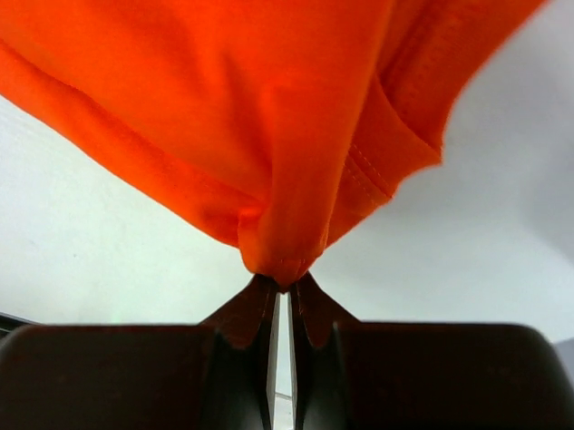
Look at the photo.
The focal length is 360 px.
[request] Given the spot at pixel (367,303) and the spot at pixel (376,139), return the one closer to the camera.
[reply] Of the spot at pixel (367,303) and the spot at pixel (376,139), the camera is closer to the spot at pixel (376,139).
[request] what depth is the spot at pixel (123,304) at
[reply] From the viewpoint of this photo, the spot at pixel (123,304) is 24.8 centimeters away.
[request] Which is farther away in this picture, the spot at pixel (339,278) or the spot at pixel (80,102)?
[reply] Out of the spot at pixel (339,278) and the spot at pixel (80,102), the one further from the camera is the spot at pixel (339,278).
